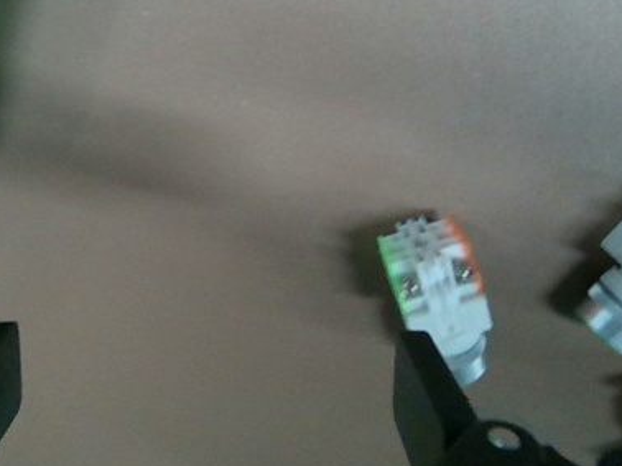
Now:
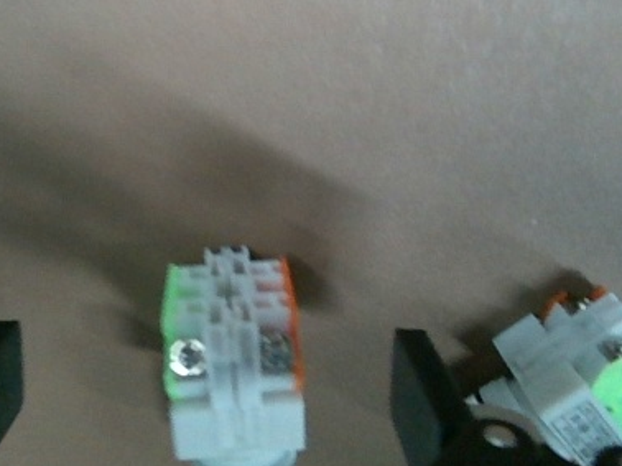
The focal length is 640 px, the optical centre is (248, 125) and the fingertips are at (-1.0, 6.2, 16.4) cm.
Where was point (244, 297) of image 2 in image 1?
[432, 244]
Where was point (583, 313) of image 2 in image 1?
out of view
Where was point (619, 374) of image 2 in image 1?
out of view
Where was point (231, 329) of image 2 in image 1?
[432, 262]
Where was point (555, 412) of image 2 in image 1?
out of view
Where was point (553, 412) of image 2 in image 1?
out of view
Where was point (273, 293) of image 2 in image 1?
[449, 238]
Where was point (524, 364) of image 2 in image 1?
out of view
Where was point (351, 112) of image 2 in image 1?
[469, 117]
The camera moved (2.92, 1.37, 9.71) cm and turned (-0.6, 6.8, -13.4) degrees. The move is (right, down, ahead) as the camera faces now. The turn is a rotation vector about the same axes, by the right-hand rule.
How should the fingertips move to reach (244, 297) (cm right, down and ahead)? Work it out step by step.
Match in image 1: (432, 244)
Lens distortion: small
Without the rotation = (432, 244) rotated by (0.6, -6.8, 13.4) degrees = (322, 264)
Disparity in x = 322 − 244 = 78 px
Pixels from centre = 322 − 248 = 74 px
Depth = (focal length × move right − pixels from centre × move ahead) ÷ disparity = (640 × 2.92 − 74 × 9.71) ÷ 78 = (1868.8 − 718.54) ÷ 78 = 1150.26 ÷ 78 = 14.7 cm
Right of the camera = (x − centre x) × depth ÷ focal length = (244 − 248) × 14.7 ÷ 640 = -0.1 cm
Down from the camera = (y − centre y) × depth ÷ focal length = (297 − 125) × 14.7 ÷ 640 = 4.0 cm
Offset = (right, down, depth) − fingertips = (-0.1, 4.0, 14.7) − (-1.0, 6.2, 16.4) = (0.9, -2.2, -1.7) cm
Would closing now pinch that exact spot? no
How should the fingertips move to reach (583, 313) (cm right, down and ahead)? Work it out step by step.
Match in image 1: out of view, so can't triangulate
Depth ≈ 16.8 cm
Right of the camera = (x − centre x) × depth ÷ focal length = (583 − 248) × 16.8 ÷ 640 = 8.8 cm
Down from the camera = (y − centre y) × depth ÷ focal length = (313 − 125) × 16.8 ÷ 640 = 4.9 cm
Offset = (right, down, depth) − fingertips = (8.8, 4.9, 16.8) − (-1.0, 6.2, 16.4) = (9.8, -1.3, 0.4) cm
Would closing now pinch that exact spot? no
